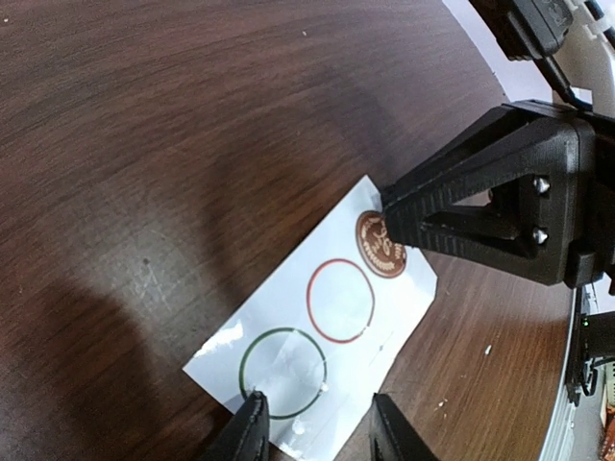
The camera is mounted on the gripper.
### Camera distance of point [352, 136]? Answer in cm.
15.3 cm

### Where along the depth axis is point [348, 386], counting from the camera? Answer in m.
0.116 m

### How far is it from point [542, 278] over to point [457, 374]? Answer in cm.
7.8 cm

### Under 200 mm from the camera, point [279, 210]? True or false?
True

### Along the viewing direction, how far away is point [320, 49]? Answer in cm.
15.8 cm

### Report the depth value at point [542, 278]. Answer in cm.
10.9 cm

